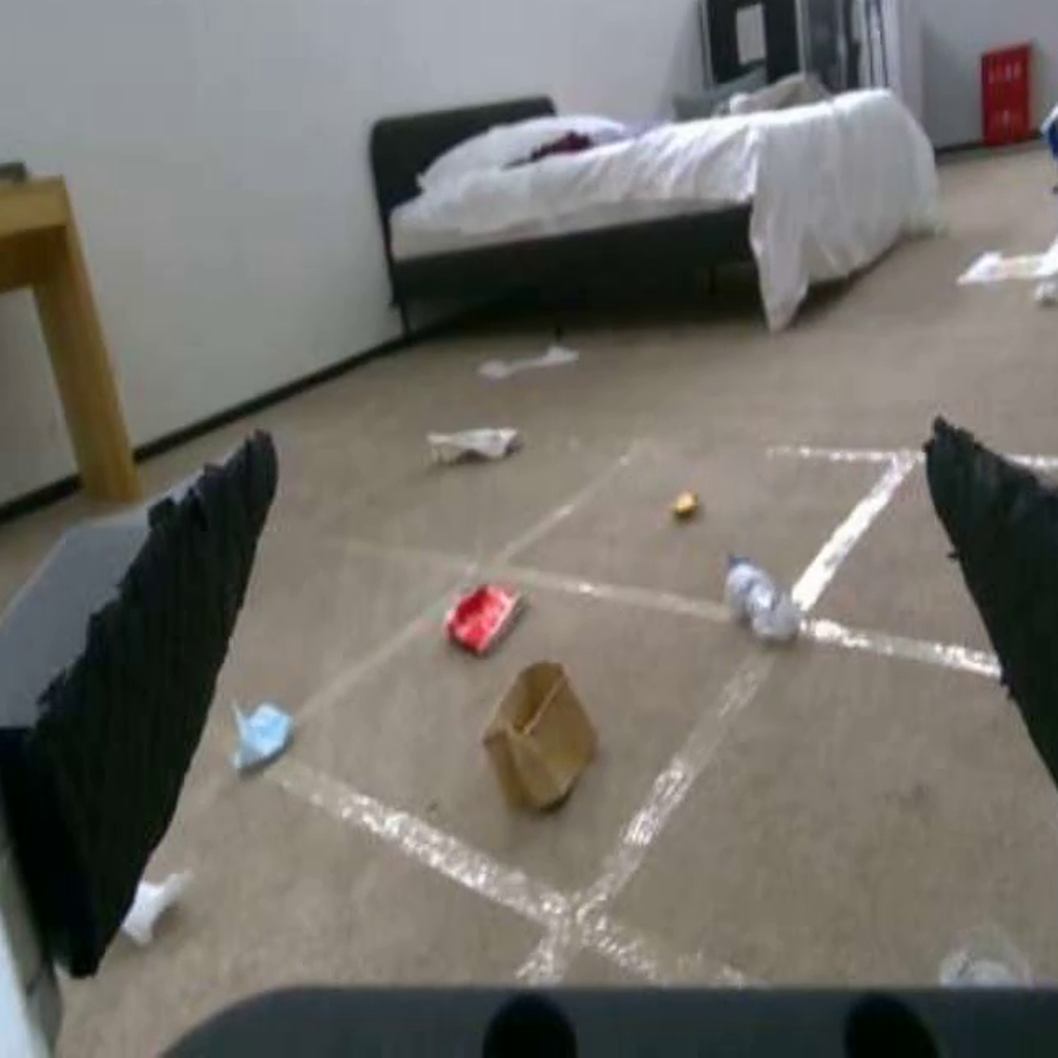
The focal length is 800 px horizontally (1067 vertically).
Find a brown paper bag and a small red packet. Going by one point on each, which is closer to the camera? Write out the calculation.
Brown paper bag: at (537, 734), depth ~ 96.9 cm
Small red packet: at (482, 616), depth ~ 133.1 cm
Comparison: 96.9 < 133.1
Closer: brown paper bag
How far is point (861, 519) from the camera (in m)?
1.405
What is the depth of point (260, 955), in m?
0.852
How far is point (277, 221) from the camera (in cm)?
338.7
